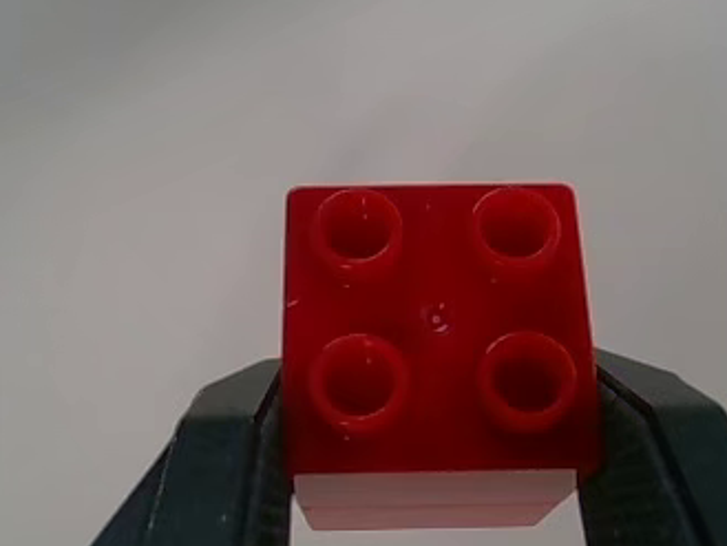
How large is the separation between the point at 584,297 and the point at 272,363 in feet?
0.109

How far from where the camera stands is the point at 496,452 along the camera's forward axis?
8.3cm

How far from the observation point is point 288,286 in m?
0.090

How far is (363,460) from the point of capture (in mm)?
84

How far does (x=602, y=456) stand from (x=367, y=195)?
0.115 ft

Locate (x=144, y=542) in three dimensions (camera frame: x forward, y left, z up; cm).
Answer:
(6.5, 1.6, -2.0)

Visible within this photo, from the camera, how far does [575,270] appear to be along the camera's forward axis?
90 mm

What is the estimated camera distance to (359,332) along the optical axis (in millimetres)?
88

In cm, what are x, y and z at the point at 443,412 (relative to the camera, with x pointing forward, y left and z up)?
(8.5, -0.8, -1.3)

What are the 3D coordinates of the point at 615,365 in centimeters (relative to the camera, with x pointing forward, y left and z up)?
(8.9, -2.6, -0.9)

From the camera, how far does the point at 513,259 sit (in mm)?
89

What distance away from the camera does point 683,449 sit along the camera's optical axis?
0.069 metres

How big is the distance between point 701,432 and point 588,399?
15mm

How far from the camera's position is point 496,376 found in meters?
0.086

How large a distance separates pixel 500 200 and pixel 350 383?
0.081 ft

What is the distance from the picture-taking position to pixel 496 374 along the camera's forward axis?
0.086 m
